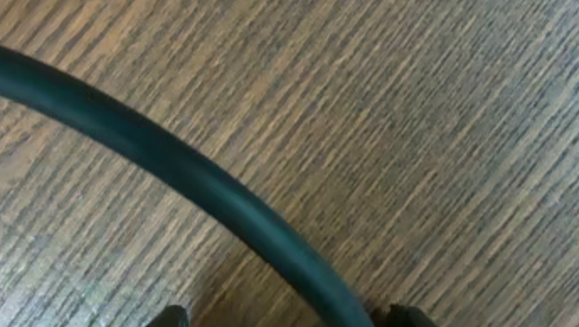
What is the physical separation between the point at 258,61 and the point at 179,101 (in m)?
0.02

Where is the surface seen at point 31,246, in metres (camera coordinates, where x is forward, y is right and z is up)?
(0.104, -0.049, -0.016)

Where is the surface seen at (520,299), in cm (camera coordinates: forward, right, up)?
(9.7, 4.1, -2.4)

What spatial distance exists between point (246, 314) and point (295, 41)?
51 mm

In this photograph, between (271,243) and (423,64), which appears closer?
(271,243)

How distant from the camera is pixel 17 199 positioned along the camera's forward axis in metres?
0.10

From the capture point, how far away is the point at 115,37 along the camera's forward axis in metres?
0.10

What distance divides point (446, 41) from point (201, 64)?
45mm

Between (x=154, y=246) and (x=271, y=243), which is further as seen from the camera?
(x=154, y=246)

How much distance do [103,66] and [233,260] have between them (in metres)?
0.04

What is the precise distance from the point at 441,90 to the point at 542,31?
21mm

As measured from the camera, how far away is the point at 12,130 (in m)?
0.10

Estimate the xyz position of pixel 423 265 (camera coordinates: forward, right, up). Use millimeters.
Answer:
(98, 24, -18)

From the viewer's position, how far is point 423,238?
98mm

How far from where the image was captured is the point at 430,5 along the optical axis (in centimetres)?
9.8

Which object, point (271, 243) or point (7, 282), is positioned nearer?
point (271, 243)

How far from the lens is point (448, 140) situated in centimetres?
9.8

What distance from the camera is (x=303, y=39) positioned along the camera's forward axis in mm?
100

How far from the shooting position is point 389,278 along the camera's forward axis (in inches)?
3.90

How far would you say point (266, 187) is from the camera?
0.10 m

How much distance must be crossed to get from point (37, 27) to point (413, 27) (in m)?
0.07
